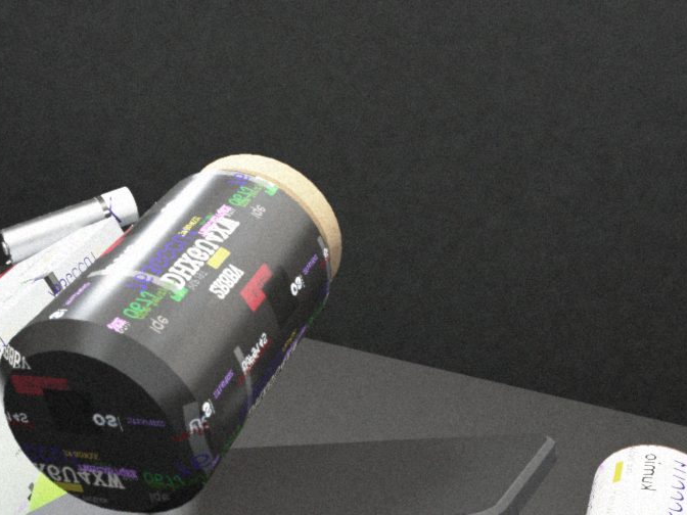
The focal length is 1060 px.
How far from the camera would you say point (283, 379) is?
1.821ft

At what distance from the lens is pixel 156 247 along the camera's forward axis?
12.05 inches

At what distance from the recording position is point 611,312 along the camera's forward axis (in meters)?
0.51

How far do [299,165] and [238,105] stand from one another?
0.04m

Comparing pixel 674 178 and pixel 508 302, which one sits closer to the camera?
pixel 674 178

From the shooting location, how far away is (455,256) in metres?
0.53

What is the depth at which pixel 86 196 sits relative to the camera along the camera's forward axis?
590 millimetres

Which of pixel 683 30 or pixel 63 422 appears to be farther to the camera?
pixel 683 30

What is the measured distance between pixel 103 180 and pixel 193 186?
253 mm

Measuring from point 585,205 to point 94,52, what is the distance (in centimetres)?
25.8

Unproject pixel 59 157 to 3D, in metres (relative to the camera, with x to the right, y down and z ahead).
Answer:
(-0.156, -0.055, 0.583)

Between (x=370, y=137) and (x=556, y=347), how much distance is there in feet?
0.47

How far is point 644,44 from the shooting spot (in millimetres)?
445

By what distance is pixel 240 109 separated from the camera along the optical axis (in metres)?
0.53

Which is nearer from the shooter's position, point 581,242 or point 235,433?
point 235,433

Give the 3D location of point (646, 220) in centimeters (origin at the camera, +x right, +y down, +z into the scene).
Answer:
(14.0, -1.7, 48.4)

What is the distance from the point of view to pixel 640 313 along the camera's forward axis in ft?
1.67
